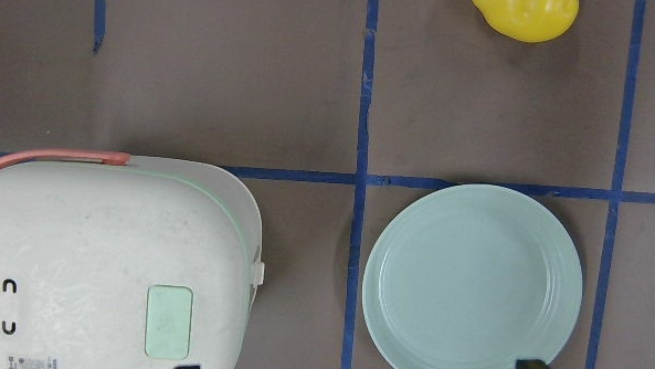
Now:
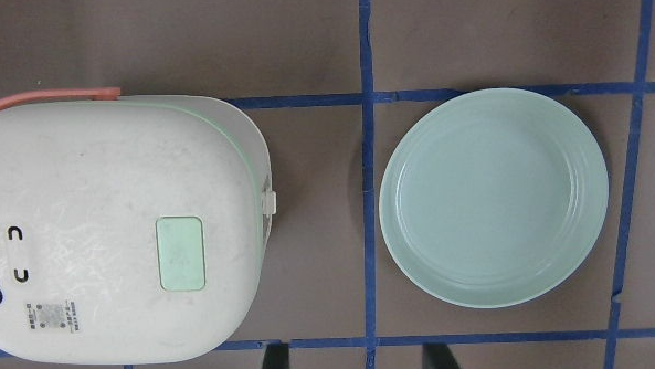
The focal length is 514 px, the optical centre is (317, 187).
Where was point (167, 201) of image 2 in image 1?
[162, 270]
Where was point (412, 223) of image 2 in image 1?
[393, 304]
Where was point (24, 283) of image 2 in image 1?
[10, 335]
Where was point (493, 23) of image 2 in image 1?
[483, 123]
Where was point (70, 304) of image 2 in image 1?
[52, 361]
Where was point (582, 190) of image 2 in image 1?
[558, 288]
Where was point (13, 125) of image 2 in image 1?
[25, 182]
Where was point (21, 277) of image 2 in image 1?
[8, 330]
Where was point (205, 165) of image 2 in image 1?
[203, 238]
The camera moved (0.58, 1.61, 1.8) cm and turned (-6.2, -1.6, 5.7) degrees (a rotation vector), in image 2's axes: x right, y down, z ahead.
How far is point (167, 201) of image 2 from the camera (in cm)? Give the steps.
In image 1: (162, 270)
Lens distortion: small
Corrected for the turn = (162, 270) rotated by (6.2, 1.6, -5.7) degrees = (185, 227)
Disparity in y = 227 - 201 = 26 px
Pixels from centre = 227 - 187 = 40 px
Depth = (focal length * move down - pixels from centre * move ahead) / disparity = (514 * 1.61 - 40 * 1.8) / 26 = (827.54 - 72) / 26 = 755.54 / 26 = 29.1 cm
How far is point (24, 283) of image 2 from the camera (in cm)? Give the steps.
In image 1: (10, 335)
Lens distortion: small
Corrected for the turn = (10, 335) rotated by (6.2, 1.6, -5.7) degrees = (50, 302)
Disparity in x = 50 - 24 = 26 px
Pixels from centre = 50 - 317 = -267 px
Depth = (focal length * move right - pixels from centre * move ahead) / disparity = (514 * 0.58 - (-267) * 1.8) / 26 = (298.12 - (-480.6)) / 26 = 778.72 / 26 = 30.0 cm
